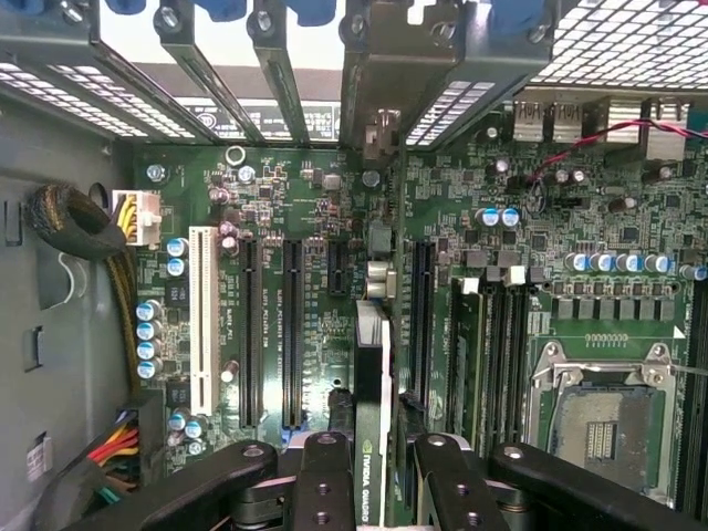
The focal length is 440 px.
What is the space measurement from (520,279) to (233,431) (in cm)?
15.4

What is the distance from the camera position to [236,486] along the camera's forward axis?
90 mm

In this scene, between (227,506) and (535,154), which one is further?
(535,154)

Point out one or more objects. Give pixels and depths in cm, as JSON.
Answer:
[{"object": "gpu", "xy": [374, 420], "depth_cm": 13.8}, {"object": "metal slot covers", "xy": [277, 66], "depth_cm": 11.0}]

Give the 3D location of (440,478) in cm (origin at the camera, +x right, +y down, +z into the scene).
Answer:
(1.8, 4.2, 8.6)

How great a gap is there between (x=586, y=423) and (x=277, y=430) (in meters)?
0.156

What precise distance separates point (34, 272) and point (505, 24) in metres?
0.161

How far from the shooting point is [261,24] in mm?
94

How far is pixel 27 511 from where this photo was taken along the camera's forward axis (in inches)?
5.71

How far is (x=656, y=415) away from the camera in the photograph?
0.724ft

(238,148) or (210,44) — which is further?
(238,148)

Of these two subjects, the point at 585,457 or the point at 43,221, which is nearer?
the point at 43,221

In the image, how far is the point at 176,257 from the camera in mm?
201

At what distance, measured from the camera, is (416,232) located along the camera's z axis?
0.687 feet

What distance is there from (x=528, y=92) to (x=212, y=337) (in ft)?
0.564

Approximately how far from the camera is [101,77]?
115 millimetres

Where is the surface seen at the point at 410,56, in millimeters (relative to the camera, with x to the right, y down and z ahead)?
(13, -49, 99)

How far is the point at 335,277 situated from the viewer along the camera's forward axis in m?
0.207
